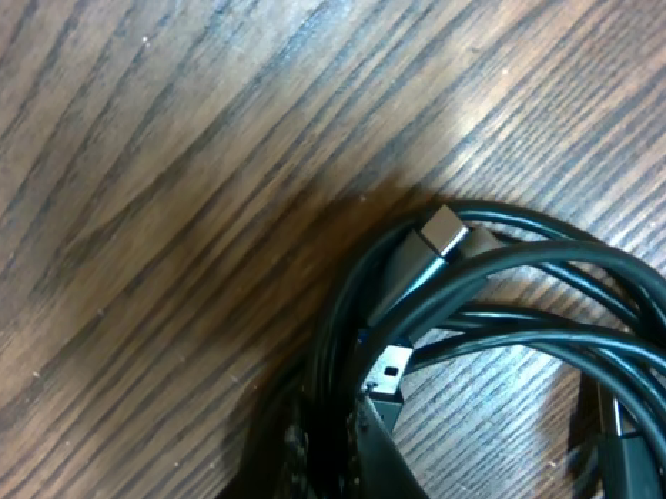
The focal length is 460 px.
**how far away is the spot at (x=301, y=245) from the camera in this shot**
The spot at (x=301, y=245) sits about 11.0cm away.

**distance from the spot at (x=143, y=482) to the spot at (x=16, y=223)?**
That's roughly 7.6cm.

**what depth is the spot at (x=34, y=96) at**
Maybe 10.0cm.

